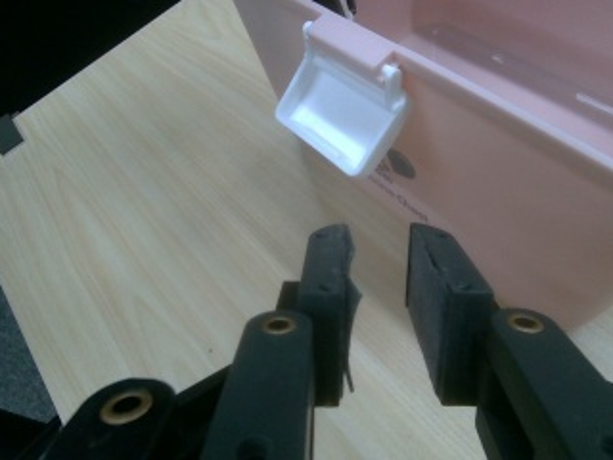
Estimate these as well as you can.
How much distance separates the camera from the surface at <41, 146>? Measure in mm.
about 352 millimeters

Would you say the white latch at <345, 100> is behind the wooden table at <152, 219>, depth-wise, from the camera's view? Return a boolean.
false

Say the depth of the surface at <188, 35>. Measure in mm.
about 375 millimeters

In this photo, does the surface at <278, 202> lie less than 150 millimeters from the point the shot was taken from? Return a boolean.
false

